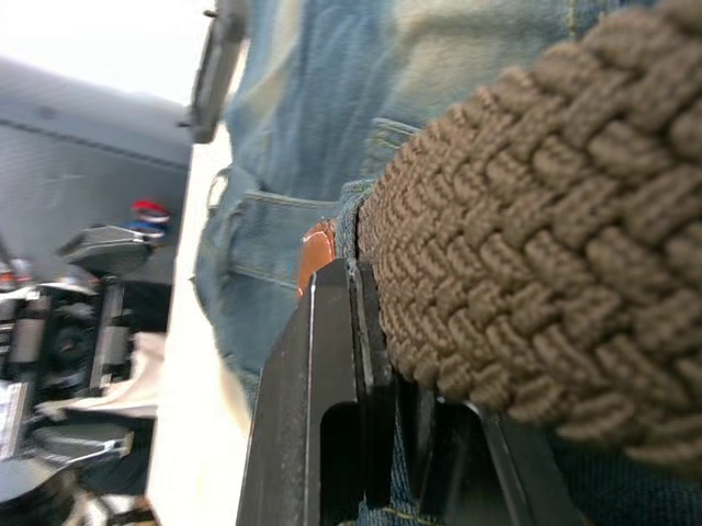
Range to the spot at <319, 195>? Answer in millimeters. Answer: 209
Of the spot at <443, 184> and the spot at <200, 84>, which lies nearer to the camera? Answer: spot at <443, 184>
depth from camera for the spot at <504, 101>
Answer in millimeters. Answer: 56
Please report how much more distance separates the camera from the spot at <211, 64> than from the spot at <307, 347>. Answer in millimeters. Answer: 446
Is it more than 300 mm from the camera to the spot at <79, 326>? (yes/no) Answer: no
